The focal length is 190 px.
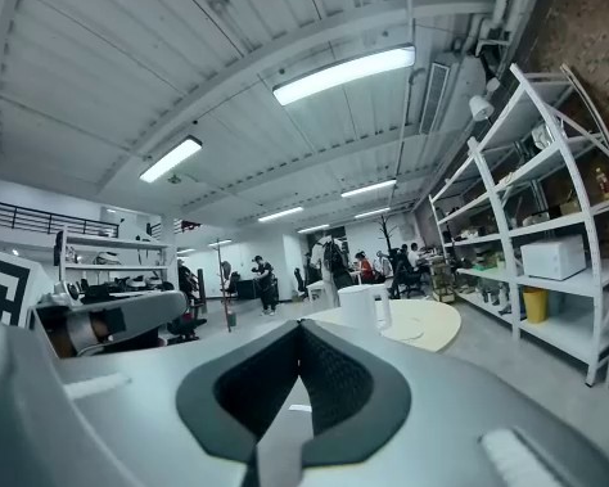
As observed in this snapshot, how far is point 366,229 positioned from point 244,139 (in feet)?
12.708

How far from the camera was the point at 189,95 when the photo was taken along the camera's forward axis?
145.1cm

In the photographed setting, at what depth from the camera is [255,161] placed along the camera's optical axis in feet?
9.735

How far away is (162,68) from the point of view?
1105 mm

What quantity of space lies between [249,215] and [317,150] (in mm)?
3142

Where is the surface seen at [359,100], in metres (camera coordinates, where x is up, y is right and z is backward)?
(1.725, 0.672, -1.974)

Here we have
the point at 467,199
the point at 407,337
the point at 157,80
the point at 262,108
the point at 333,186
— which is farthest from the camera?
the point at 333,186

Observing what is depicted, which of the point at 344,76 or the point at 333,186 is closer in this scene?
the point at 344,76

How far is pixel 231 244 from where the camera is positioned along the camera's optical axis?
548.7cm

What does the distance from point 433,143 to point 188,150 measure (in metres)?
4.028

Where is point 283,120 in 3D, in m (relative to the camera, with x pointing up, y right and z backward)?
(1.550, -0.267, -2.170)

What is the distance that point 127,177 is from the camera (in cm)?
250.0

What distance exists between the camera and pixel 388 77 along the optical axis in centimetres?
161.7

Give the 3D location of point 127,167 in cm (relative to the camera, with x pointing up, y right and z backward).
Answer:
(102.6, -249.2, -204.9)

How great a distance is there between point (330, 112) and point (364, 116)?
48.8 centimetres

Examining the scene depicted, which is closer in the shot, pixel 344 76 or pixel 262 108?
pixel 344 76

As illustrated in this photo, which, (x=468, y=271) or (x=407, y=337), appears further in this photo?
(x=468, y=271)

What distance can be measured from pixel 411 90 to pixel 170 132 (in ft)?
9.964

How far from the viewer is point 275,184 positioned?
397.5 centimetres

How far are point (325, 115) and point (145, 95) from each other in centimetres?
207.7

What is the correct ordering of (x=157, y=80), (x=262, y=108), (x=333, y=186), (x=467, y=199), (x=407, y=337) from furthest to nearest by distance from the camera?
(x=333, y=186), (x=467, y=199), (x=262, y=108), (x=157, y=80), (x=407, y=337)

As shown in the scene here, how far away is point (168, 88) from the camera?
1.321 m

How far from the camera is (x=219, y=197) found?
3804mm
